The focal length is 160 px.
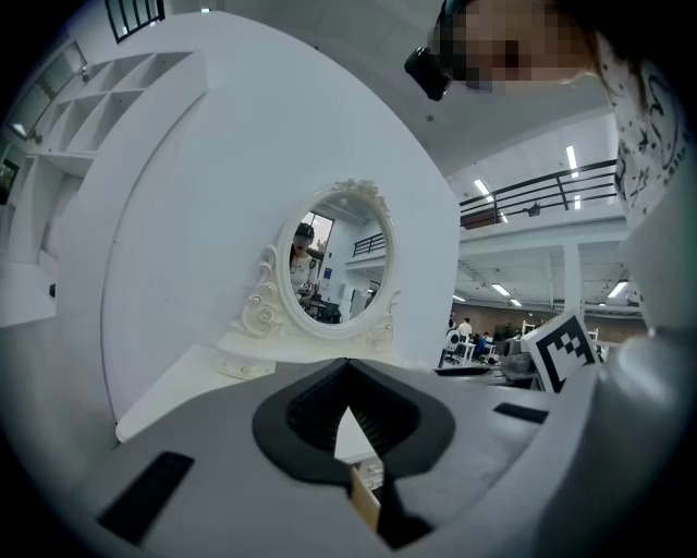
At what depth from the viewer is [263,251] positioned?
22.12 inches

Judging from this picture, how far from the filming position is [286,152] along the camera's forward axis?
0.58m

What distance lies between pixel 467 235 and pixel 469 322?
4.29m

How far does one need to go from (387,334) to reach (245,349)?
23.19 inches

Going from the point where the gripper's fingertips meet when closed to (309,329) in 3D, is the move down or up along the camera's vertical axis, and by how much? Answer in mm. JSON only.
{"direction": "down", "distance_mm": 135}

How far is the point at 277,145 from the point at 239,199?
30.2cm

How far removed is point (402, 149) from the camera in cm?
87.7

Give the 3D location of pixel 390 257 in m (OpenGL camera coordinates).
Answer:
(0.205, 0.106, -0.779)

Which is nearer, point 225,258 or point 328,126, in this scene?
point 225,258

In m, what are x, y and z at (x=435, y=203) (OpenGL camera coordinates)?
(0.600, 0.527, -1.000)

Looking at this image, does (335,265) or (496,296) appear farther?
(496,296)

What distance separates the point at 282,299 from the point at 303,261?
0.548ft

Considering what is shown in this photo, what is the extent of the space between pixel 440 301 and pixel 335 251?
0.78 metres

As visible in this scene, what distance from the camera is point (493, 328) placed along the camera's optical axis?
4809mm

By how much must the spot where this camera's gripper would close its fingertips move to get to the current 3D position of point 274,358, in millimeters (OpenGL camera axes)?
(-223, -179, -327)

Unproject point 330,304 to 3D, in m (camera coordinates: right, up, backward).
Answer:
(-0.072, -0.104, -0.671)

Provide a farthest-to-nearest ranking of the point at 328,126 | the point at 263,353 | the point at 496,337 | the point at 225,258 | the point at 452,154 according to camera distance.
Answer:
the point at 496,337
the point at 452,154
the point at 328,126
the point at 225,258
the point at 263,353

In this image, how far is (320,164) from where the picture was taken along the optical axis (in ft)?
2.12

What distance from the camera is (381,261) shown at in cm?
78.7

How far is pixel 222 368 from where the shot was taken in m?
0.37

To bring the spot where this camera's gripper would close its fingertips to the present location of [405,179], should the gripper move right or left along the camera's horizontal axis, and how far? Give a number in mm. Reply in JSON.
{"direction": "right", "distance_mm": 337}

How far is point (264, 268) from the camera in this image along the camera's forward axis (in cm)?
52.8

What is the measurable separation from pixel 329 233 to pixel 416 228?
52.9cm

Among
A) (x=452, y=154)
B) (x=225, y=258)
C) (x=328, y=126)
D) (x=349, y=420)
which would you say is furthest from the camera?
(x=452, y=154)

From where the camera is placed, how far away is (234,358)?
1.255 ft

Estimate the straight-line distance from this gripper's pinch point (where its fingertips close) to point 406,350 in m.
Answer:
0.87

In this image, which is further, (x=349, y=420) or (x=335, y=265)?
(x=335, y=265)
